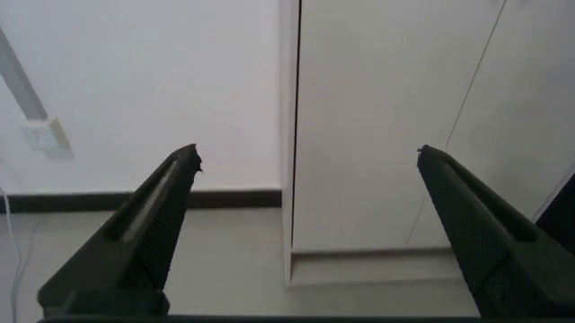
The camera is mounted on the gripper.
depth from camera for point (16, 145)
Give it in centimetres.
About 56.6 cm
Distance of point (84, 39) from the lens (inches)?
About 18.6 in
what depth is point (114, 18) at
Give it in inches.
About 18.0 in
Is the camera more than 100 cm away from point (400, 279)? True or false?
False
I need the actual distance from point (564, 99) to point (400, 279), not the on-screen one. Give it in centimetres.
About 39.4 cm
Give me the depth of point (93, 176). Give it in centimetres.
About 61.4 cm
